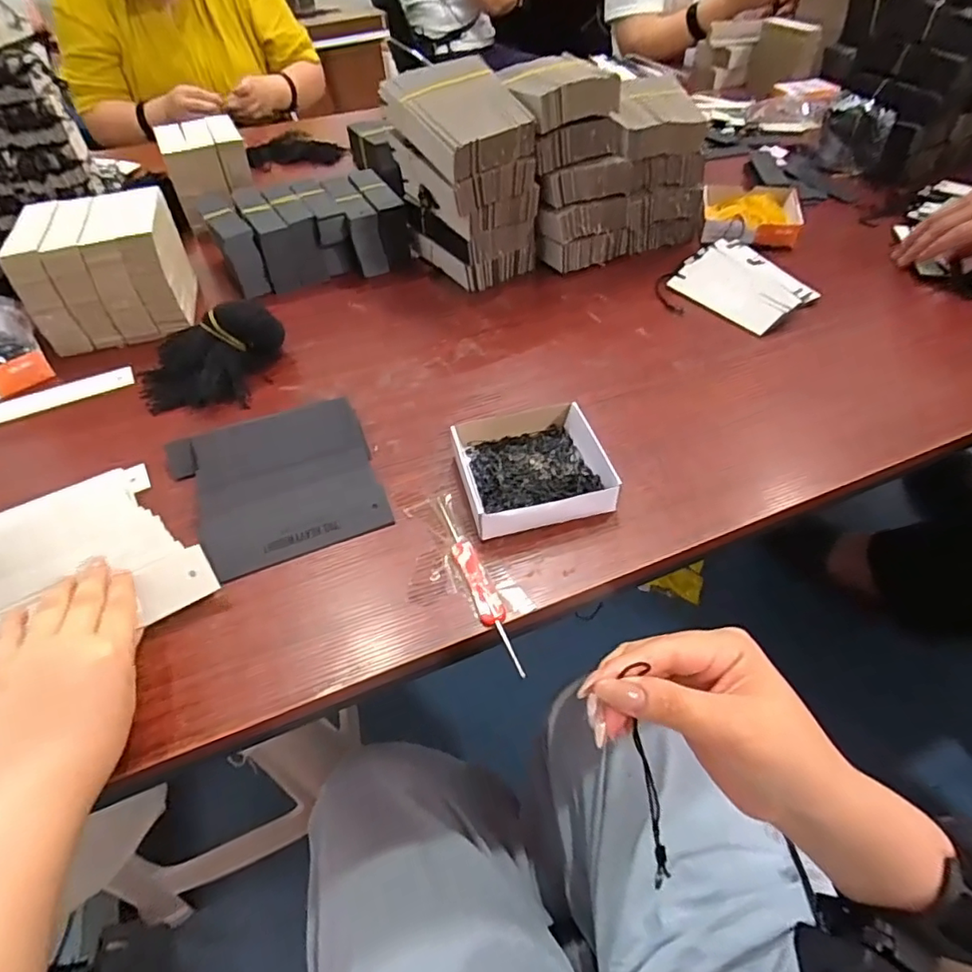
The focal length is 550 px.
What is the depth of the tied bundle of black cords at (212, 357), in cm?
51.5
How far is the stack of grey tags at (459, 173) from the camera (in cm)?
59.5
